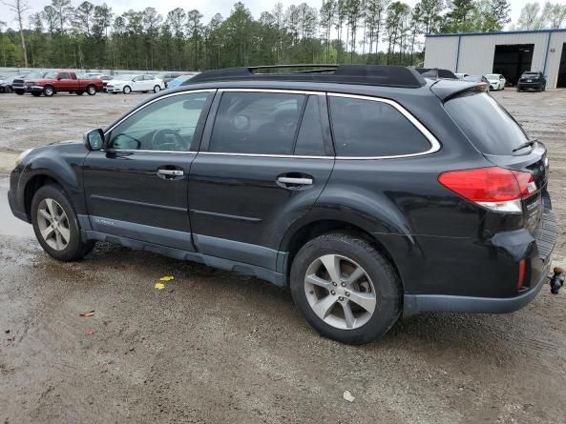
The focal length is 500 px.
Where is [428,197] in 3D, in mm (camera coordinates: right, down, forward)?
(829, -82, 2871)

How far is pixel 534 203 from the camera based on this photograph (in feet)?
9.75

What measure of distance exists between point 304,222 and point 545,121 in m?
18.5

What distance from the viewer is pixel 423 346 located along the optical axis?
3.35 meters

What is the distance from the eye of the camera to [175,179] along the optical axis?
3.89 metres

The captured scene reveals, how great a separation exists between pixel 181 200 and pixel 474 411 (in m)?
2.46

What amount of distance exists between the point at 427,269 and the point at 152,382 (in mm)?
1759

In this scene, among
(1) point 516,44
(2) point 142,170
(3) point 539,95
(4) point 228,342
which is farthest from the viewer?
(1) point 516,44

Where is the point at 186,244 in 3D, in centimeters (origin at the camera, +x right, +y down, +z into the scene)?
(-76, 26, 399)

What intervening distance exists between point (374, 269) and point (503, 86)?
48190 mm

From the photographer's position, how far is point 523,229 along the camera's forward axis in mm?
2838

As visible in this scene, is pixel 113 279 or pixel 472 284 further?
pixel 113 279

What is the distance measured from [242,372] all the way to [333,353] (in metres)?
0.60

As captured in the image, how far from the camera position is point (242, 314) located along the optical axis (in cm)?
384

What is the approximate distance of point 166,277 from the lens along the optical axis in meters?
4.56

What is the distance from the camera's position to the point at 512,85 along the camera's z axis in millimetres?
55629

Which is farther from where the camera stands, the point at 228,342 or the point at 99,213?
the point at 99,213

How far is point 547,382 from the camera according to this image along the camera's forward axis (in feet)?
9.66

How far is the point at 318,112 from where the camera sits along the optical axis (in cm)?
337

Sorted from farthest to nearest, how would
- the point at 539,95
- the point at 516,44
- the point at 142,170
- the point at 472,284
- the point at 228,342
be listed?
the point at 516,44, the point at 539,95, the point at 142,170, the point at 228,342, the point at 472,284

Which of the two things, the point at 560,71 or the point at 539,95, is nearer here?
the point at 539,95

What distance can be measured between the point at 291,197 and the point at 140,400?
1522mm

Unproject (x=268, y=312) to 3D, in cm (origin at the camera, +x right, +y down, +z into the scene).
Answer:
(-11, 77, 389)
